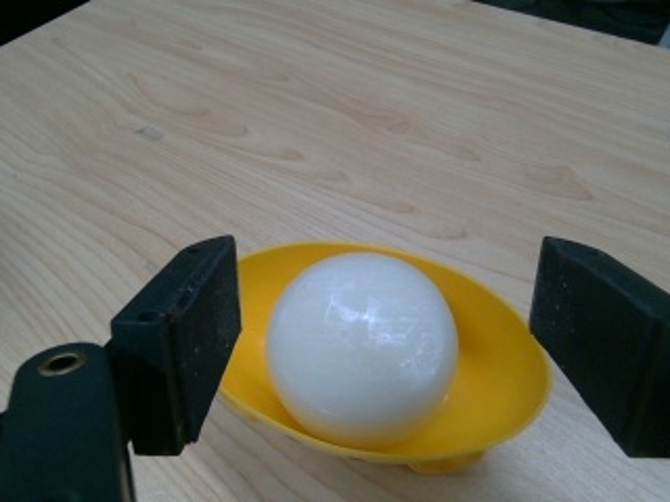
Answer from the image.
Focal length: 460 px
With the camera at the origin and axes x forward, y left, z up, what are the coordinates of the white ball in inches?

(5.7, -0.2, -1.1)

